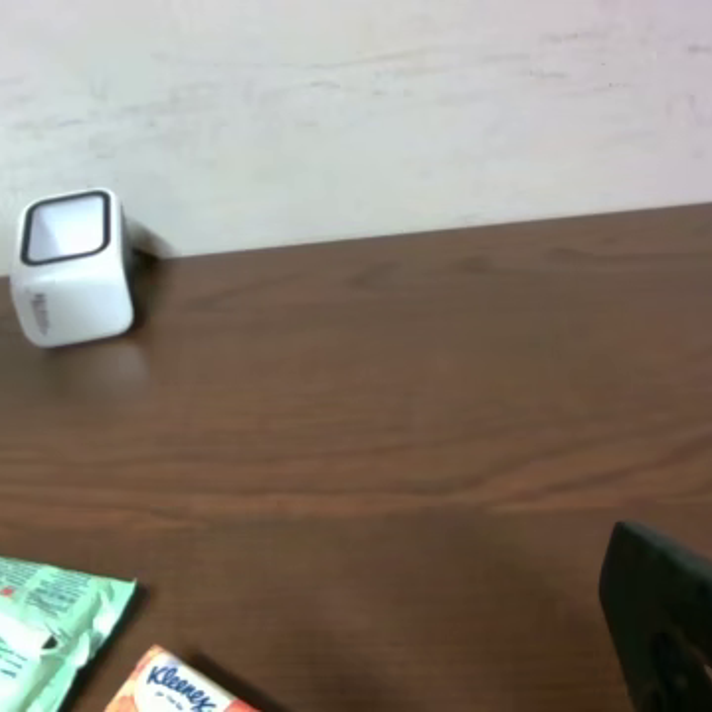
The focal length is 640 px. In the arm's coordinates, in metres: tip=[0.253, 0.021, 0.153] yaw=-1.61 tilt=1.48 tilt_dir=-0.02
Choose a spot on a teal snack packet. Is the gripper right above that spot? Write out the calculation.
Teal snack packet: at (36, 610)
Where the gripper would land: below the picture
Error right in the picture ≈ -0.118 m
Error up in the picture ≈ 0.106 m
Picture right, in the arm's axes = (cos(yaw), sin(yaw)) = (cos(-1.61), sin(-1.61)) = (-0.039, -0.999)
Picture up, in the arm's axes = (-sin(yaw), cos(yaw)) = (0.999, -0.039)
Move = error right · picture right + error up · picture up = -0.118 · (-0.039, -0.999) + 0.106 · (0.999, -0.039) = (0.110, 0.114) m
Target = tip + move = (0.253, 0.021) + (0.110, 0.114) = (0.363, 0.135) m
Distance to move = √(0.110² + 0.114²) = 0.158 m
Lined up (within 0.02 m)? 0.158 ≥ 0.02, so no
